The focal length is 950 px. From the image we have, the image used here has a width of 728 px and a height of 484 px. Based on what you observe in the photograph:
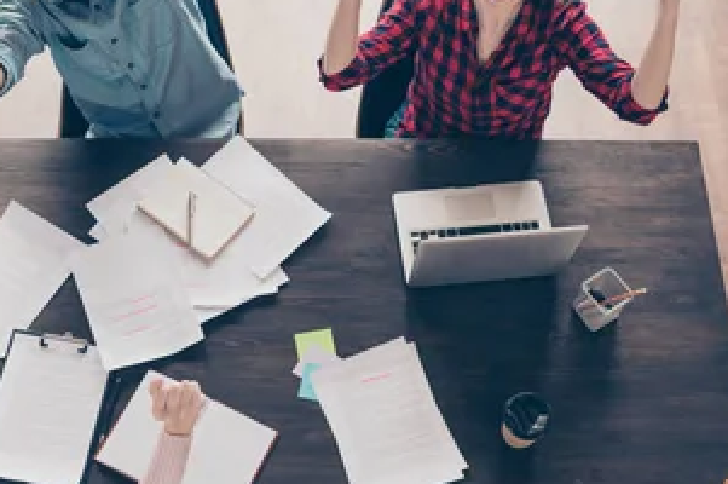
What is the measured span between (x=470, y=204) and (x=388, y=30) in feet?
1.49

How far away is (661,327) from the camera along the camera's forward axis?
1918 mm

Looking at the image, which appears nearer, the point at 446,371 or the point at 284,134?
the point at 446,371

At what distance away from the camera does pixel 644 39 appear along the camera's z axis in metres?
3.36

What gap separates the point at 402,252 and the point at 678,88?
1722 millimetres

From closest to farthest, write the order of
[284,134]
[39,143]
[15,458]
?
[15,458], [39,143], [284,134]

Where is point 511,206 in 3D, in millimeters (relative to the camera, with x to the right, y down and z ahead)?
(295, -68, 1954)

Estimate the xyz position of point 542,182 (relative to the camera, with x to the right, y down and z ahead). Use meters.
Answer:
(0.37, -0.12, 2.06)

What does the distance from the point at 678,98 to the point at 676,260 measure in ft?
4.66

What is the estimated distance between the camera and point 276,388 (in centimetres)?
181

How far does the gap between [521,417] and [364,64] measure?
2.84ft

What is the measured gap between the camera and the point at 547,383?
1844 mm

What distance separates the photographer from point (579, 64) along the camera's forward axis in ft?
7.00

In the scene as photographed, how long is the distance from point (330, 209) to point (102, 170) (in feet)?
1.62

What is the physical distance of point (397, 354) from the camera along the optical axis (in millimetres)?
1848

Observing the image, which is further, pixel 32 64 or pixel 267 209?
pixel 32 64

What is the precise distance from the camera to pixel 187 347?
72.3 inches

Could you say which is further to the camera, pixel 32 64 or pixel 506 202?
pixel 32 64

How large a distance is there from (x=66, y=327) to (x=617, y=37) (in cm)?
227

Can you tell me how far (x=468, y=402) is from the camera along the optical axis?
5.96 feet

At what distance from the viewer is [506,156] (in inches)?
81.6

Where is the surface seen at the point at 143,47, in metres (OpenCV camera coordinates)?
(-0.50, -0.44, 2.17)

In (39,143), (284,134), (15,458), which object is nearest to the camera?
(15,458)
